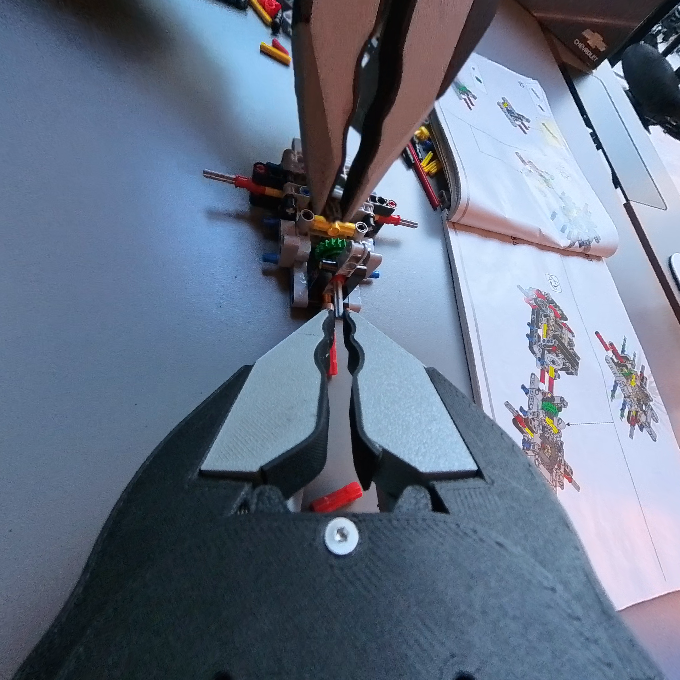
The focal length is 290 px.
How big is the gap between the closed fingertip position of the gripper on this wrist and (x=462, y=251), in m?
0.127

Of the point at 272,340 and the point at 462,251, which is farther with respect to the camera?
the point at 462,251

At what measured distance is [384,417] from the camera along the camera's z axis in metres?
0.077

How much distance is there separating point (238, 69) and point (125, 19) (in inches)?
2.74

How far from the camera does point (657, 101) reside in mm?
1514

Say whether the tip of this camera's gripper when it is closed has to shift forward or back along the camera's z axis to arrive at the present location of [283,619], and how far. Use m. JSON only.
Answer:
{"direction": "back", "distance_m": 0.112}

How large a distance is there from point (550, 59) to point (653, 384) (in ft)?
1.556

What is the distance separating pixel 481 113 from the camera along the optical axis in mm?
287

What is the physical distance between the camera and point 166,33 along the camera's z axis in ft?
0.627

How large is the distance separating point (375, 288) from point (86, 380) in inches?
6.07

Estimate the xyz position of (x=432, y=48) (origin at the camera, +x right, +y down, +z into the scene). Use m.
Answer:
(0.037, -0.117, 0.115)

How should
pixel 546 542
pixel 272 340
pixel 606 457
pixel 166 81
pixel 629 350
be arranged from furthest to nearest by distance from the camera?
1. pixel 629 350
2. pixel 606 457
3. pixel 166 81
4. pixel 272 340
5. pixel 546 542

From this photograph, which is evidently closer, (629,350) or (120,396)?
(120,396)

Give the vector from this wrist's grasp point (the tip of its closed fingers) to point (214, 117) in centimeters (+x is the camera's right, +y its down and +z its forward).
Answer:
(-8.1, -13.0, 3.2)

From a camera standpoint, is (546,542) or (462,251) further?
(462,251)

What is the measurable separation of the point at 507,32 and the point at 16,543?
2.187 feet

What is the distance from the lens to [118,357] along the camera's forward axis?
0.416 feet

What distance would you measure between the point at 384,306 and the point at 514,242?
0.149 metres

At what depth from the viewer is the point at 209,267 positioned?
0.153 meters

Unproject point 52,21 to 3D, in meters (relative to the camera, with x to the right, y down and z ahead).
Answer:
(-0.167, -0.185, 0.166)

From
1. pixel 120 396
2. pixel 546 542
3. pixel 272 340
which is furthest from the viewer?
pixel 272 340

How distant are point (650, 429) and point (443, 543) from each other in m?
0.293

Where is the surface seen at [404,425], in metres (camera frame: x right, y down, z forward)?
(0.017, 0.023, 0.075)

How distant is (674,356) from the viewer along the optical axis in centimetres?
27.9

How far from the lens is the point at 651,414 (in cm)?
23.4

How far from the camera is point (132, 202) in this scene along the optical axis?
0.493 ft

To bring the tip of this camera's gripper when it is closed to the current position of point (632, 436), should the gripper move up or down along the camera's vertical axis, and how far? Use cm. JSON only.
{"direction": "down", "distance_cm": 8.8}
